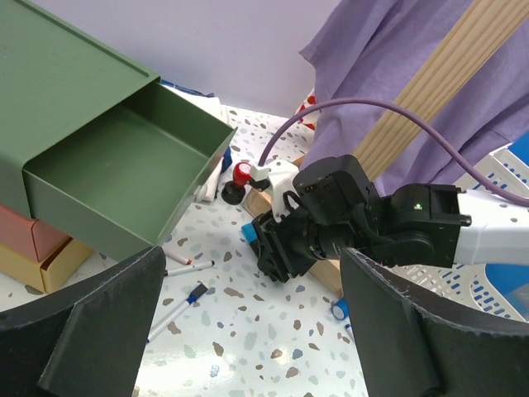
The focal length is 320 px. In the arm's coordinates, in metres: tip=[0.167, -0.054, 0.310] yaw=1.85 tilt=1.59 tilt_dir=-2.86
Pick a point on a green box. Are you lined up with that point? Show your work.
Green box: at (107, 156)
Spot straight below the gripper: (157, 395)
Error right in the picture ~ -0.114 m
Error up in the picture ~ 0.186 m
Picture right, in the arm's axes = (cos(yaw), sin(yaw)) = (cos(1.85), sin(1.85)) = (-0.276, 0.961)
Picture up, in the arm's axes = (-sin(yaw), cos(yaw)) = (-0.961, -0.276)
Move = error right * picture right + error up * picture up = -0.114 * (-0.276, 0.961) + 0.186 * (-0.961, -0.276) = (-0.147, -0.161) m
Goal = tip + move = (0.167, -0.054) + (-0.147, -0.161) = (0.020, -0.215) m
Length of the move = sqrt((-0.147)**2 + (-0.161)**2) = 0.218 m
Lined up (within 0.02 m)? 0.218 >= 0.02, so no
